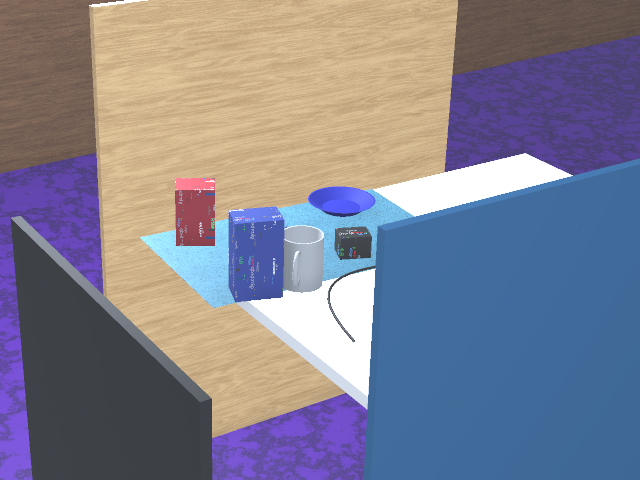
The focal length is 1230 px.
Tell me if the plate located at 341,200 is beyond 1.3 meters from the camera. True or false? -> True.
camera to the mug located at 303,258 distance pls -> About 2.38 meters.
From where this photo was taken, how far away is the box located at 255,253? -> About 2.33 meters.
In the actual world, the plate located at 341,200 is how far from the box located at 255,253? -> About 0.53 meters.
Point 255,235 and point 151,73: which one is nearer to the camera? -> Point 255,235.
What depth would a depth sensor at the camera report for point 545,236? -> About 2.13 meters.
